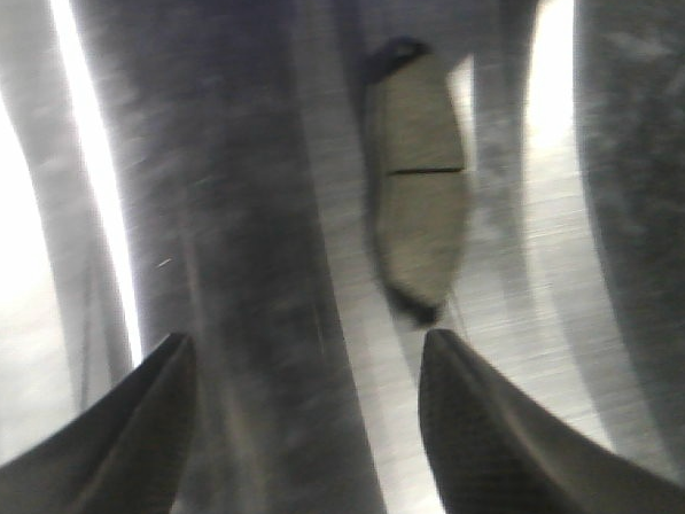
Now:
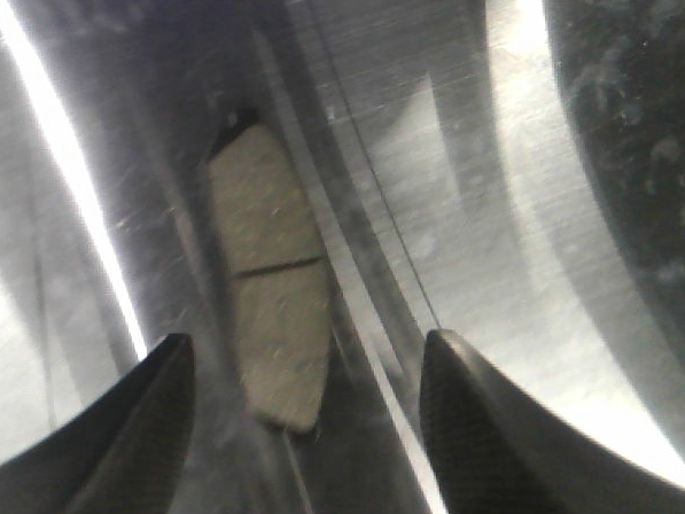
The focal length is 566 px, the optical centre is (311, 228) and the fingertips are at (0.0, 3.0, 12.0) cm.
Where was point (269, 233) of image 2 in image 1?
[426, 141]
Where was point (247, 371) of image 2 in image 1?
[394, 249]
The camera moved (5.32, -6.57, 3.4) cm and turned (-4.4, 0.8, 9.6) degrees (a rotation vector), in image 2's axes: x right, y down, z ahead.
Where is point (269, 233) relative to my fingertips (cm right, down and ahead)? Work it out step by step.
Match in image 1: (426, 141)
Lens distortion: small
Without the rotation = (426, 141) rotated by (4.4, -0.8, -9.6) degrees = (400, 79)
Parallax in y = 79 − 233 = -154 px
Pixels from centre = 79 − 228 = -149 px
Depth = (focal length × move down − pixels from centre × move ahead) / parallax = (566 × (-6.57) − (-149) × 3.4) / (-154) = (-3718.62 − (-506.6)) / (-154) = -3212.02 / (-154) = 20.9 cm
Right of the camera = (x − centre x) × depth / focal length = (269 − 311) × 20.9 / 566 = -1.6 cm
Down from the camera = (y − centre y) × depth / focal length = (233 − 228) × 20.9 / 566 = 0.2 cm
From the fingertips = (right, down, depth) − fingertips = (-1.6, 0.2, 20.9) − (0.0, 3.0, 12.0) = (-1.6, -2.8, 8.9) cm
Between the fingers? no
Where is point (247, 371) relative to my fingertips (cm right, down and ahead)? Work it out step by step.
Match in image 1: (394, 249)
Lens distortion: small
Without the rotation = (394, 249) rotated by (4.4, -0.8, -9.6) degrees = (385, 192)
Parallax in y = 192 − 371 = -179 px
Pixels from centre = 192 − 228 = -36 px
Depth = (focal length × move down − pixels from centre × move ahead) / parallax = (566 × (-6.57) − (-36) × 3.4) / (-179) = (-3718.62 − (-122.4)) / (-179) = -3596.22 / (-179) = 20.1 cm
Right of the camera = (x − centre x) × depth / focal length = (247 − 311) × 20.1 / 566 = -2.3 cm
Down from the camera = (y − centre y) × depth / focal length = (371 − 228) × 20.1 / 566 = 5.1 cm
From the fingertips = (right, down, depth) − fingertips = (-2.3, 5.1, 20.1) − (0.0, 3.0, 12.0) = (-2.3, 2.1, 8.1) cm
Between the fingers? no
